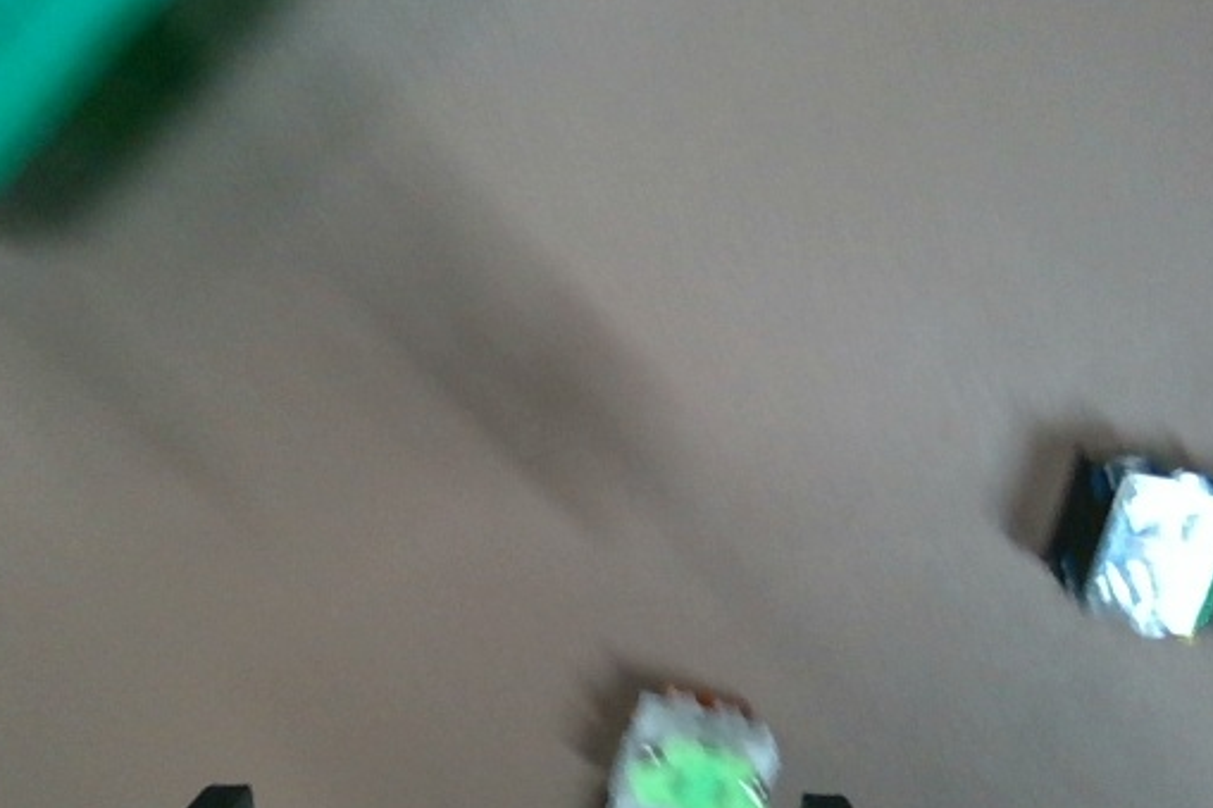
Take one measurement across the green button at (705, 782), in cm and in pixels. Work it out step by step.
Actual size ≈ 3.5 cm
Opposite edges: (631, 765), (763, 796)
Size in the image = √((763 - 631)² + (796 - 765)²) = 136 px
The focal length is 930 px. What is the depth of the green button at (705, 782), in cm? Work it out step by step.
Depth = focal length · actual size / size in the image = 930 · 3.5 / 136 = 23.9 cm
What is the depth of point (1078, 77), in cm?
20.7
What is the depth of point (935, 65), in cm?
20.8
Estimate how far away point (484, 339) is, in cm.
23.4
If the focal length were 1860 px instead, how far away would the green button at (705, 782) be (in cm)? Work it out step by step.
Depth = focal length · actual size / size in the image = 1860 · 3.5 / 136 = 47.9 cm
